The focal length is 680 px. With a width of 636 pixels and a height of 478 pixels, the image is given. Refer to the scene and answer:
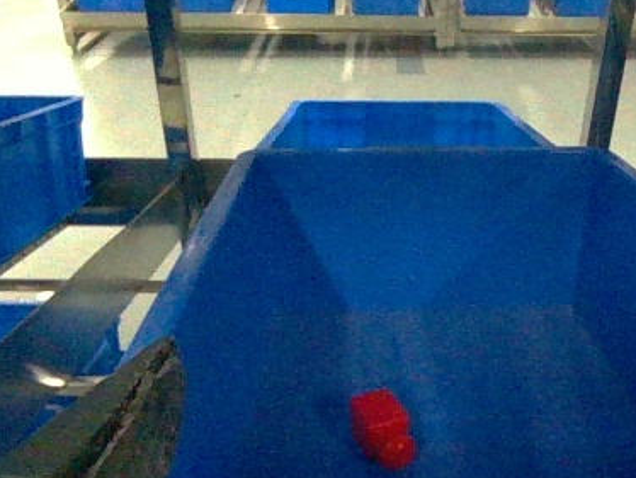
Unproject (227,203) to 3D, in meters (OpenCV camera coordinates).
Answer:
(-0.067, -0.027, 0.524)

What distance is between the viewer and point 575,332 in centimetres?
64.5

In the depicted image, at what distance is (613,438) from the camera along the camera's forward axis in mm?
503

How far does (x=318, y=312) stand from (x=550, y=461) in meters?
0.28

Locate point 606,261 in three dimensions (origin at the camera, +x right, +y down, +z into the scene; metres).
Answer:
(0.265, 0.021, 0.605)

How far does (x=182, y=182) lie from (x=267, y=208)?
1.597 feet

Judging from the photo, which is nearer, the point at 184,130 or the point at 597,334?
the point at 597,334

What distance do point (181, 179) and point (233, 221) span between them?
594 mm

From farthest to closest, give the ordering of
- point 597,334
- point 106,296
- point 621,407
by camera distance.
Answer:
point 106,296 > point 597,334 > point 621,407

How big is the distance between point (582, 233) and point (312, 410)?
0.32 meters

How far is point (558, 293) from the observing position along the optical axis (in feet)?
2.26

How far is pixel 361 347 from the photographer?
2.088ft

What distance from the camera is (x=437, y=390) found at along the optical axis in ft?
1.89

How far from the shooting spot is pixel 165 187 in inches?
40.32

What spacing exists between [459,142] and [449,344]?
1.683ft

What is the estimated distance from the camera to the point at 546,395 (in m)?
0.56

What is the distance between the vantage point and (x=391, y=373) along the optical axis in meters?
0.60

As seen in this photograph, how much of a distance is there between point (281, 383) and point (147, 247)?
0.40 m

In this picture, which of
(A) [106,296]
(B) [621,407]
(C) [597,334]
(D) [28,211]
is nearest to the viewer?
(B) [621,407]

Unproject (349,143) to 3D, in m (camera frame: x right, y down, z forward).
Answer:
(0.050, -0.151, 1.081)

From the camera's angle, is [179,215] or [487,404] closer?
[487,404]

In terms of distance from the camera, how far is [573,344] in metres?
0.63

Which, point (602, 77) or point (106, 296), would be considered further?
point (602, 77)
